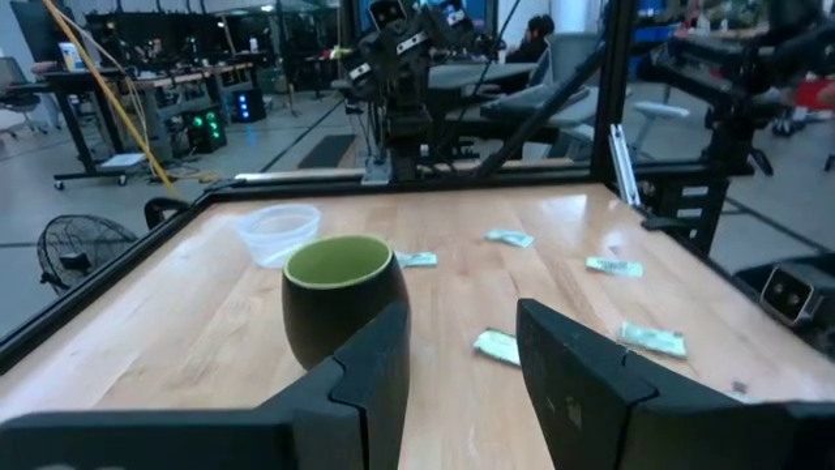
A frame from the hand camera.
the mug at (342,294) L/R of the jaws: Left
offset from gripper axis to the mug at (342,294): 2.6 in to the left / 3.3 in down
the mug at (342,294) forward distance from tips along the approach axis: 6.7 in
